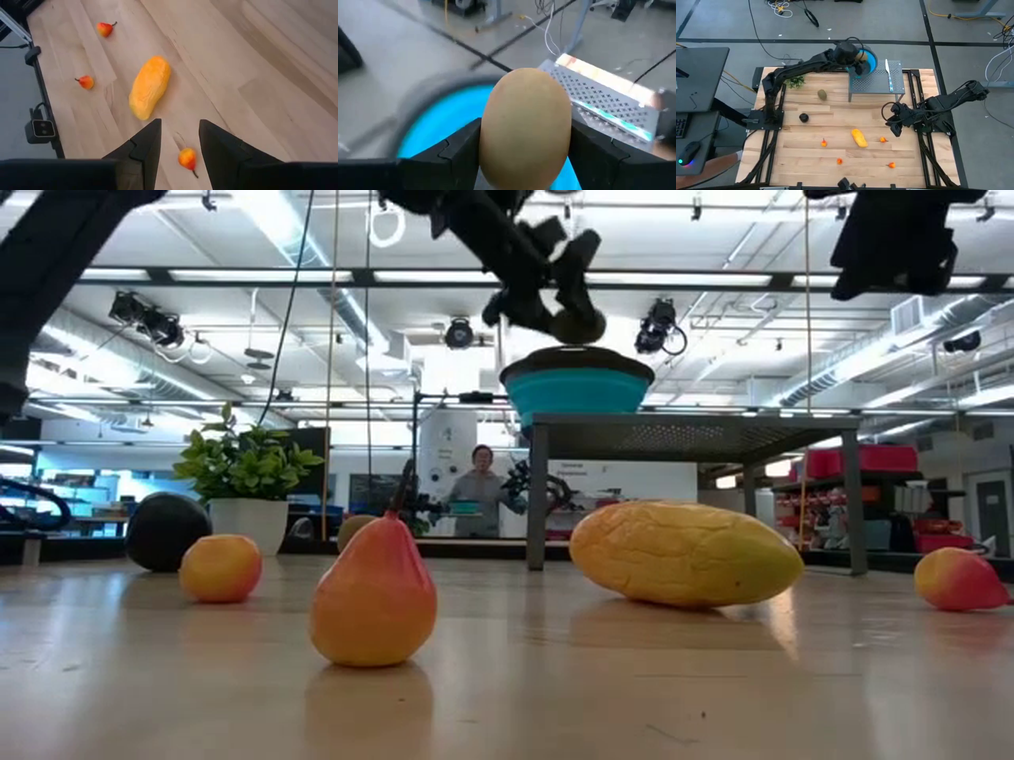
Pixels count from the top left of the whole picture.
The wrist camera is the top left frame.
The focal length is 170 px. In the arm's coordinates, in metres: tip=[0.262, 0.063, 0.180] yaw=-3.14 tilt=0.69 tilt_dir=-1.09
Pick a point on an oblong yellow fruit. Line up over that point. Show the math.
Oblong yellow fruit: at (149, 87)
Where the gripper would land: (216, 133)
Error right in the picture ≈ -0.101 m
Error up in the picture ≈ 0.077 m
Picture right, in the arm's axes = (cos(yaw), sin(yaw)) = (cos(-3.14), sin(-3.14)) = (-1.000, -0.002)
Picture up, in the arm's axes = (-sin(yaw), cos(yaw)) = (0.002, -1.000)
Move = error right × picture right + error up × picture up = -0.101 × (-1.000, -0.002) + 0.077 × (0.002, -1.000) = (0.101, -0.077) m
Goal = tip + move = (0.262, 0.063) + (0.101, -0.077) = (0.363, -0.014) m
Length of the move = √(0.101² + (-0.077)²) = 0.127 m
Lined up before moving (within 0.02 m)? 0.127 ≥ 0.02, so no
